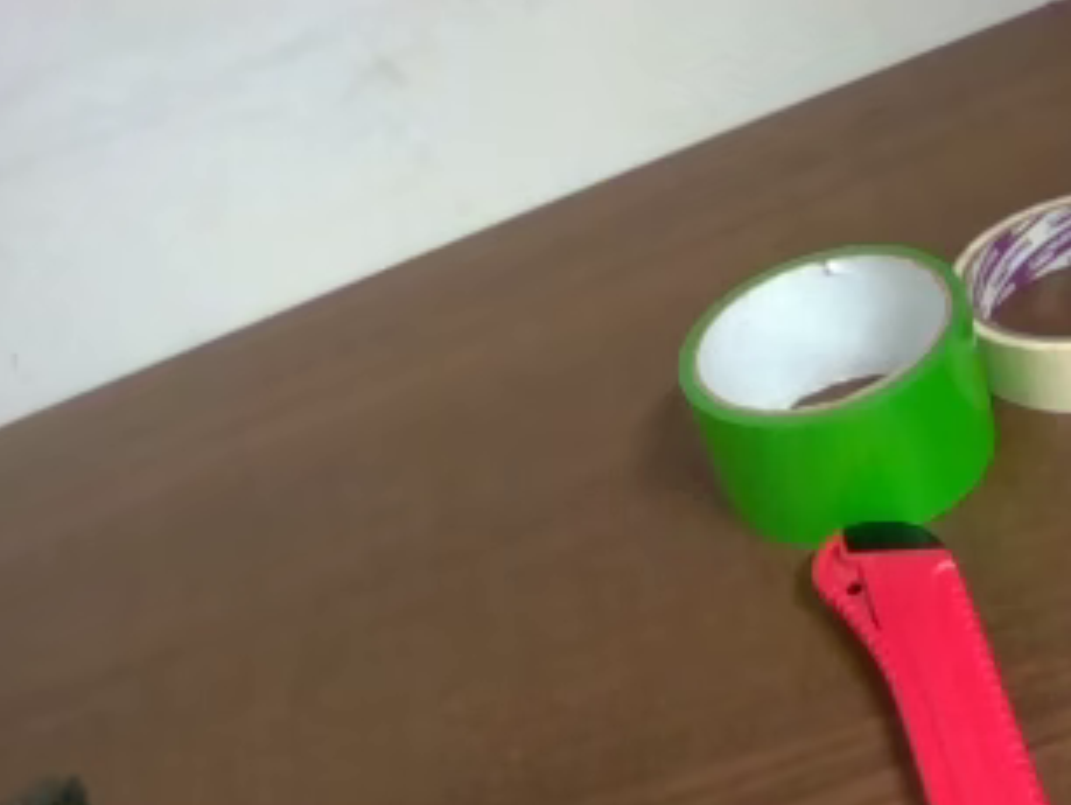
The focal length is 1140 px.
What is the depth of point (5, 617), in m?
0.485
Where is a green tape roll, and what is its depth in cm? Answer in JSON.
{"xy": [848, 316], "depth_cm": 37.8}
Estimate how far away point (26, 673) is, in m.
0.445
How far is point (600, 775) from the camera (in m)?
0.308
